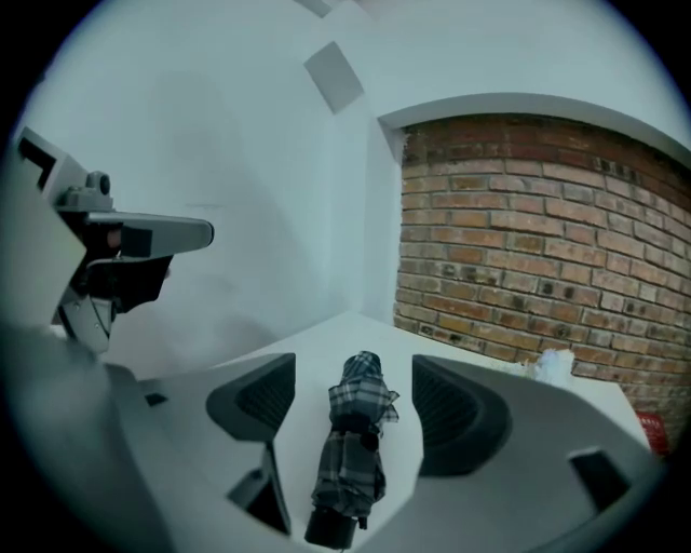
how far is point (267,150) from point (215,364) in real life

57 cm.

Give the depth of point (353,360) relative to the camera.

24 cm.

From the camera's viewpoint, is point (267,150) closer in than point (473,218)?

Yes.

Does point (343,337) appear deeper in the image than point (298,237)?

No.

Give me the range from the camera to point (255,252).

37 cm.

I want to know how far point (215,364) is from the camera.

31 cm.

